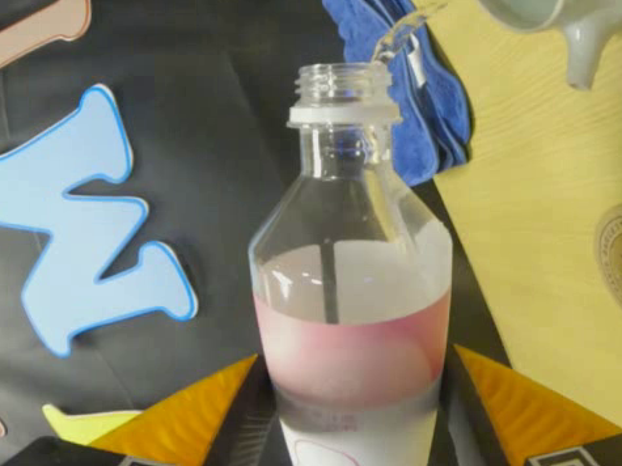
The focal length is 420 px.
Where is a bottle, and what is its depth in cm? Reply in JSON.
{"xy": [351, 246], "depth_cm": 9.7}
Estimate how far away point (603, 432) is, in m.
0.07
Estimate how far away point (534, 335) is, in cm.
40.4
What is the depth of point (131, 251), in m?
0.48
